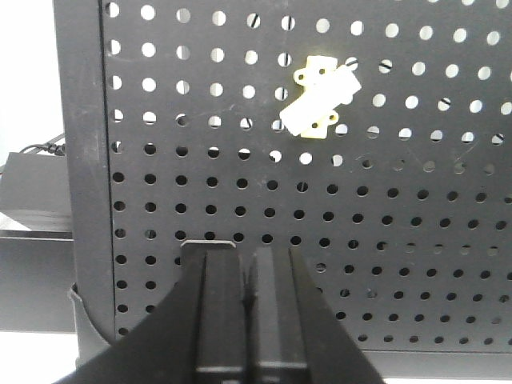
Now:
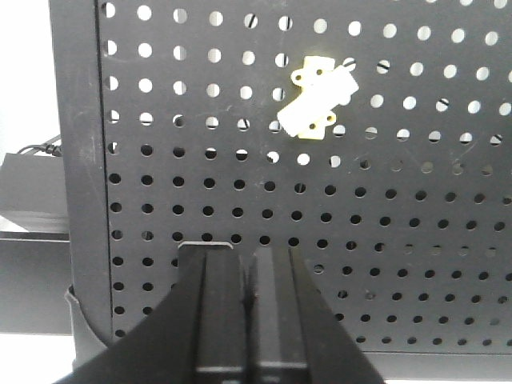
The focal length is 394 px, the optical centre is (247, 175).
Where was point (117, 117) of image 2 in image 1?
[120, 116]
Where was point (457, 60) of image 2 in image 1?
[459, 59]
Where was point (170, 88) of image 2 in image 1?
[173, 87]
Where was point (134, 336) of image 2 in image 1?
on the gripper
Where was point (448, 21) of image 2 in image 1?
[450, 21]
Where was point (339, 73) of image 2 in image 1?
[341, 72]
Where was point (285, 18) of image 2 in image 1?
[287, 17]
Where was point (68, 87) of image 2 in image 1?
[72, 87]
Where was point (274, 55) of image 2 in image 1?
[277, 55]
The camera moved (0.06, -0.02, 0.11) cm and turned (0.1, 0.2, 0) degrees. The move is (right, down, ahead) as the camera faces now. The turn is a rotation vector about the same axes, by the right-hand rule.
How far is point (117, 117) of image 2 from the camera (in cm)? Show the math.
Match in image 1: (120, 116)
Lens distortion: small
Corrected for the turn = (120, 116) rotated by (-0.1, -0.2, 0) degrees = (119, 117)
Shift in x = 119 - 117 = 2 px, too small to triangulate
Depth ≈ 18.7 cm
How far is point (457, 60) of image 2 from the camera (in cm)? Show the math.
Match in image 1: (459, 59)
Lens distortion: small
Corrected for the turn = (459, 59) rotated by (-0.1, -0.2, 0) degrees = (457, 60)
Shift in x = 457 - 457 = 0 px, too small to triangulate
Depth ≈ 17.8 cm
